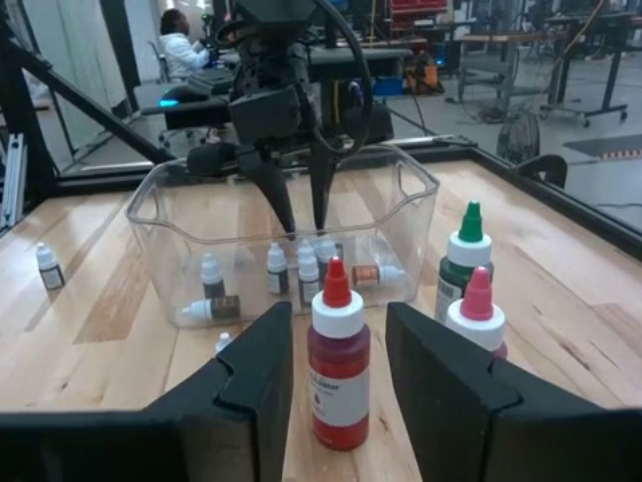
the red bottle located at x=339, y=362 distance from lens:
23 cm
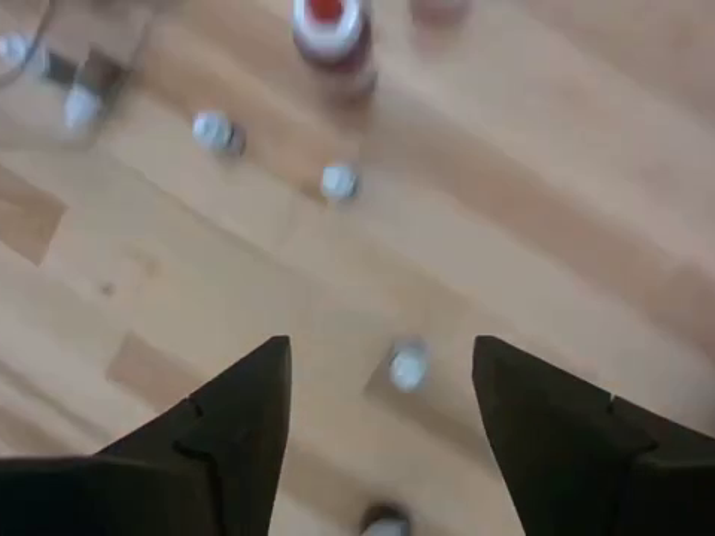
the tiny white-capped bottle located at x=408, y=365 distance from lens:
28 cm
